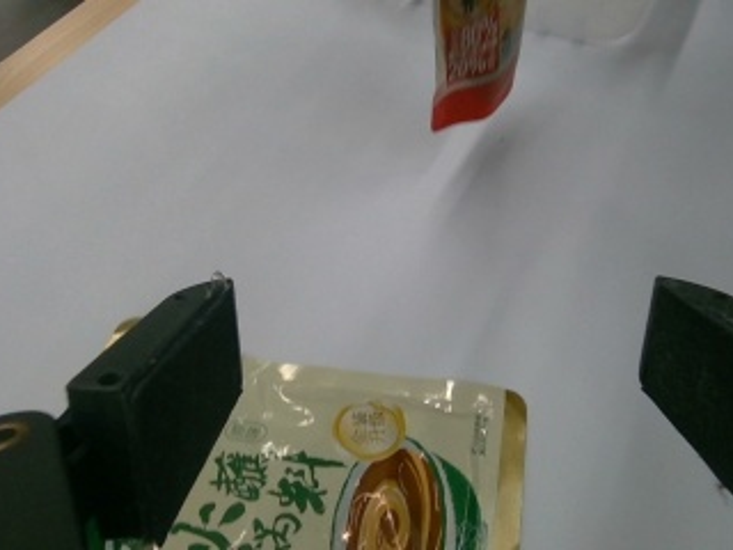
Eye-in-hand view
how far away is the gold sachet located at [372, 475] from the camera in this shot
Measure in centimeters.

18.6

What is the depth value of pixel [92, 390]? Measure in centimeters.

6.4

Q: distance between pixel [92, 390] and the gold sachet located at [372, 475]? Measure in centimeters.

14.1

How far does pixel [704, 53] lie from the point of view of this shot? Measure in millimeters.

301

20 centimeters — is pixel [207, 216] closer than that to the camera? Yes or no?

no

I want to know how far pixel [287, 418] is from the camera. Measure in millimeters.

210

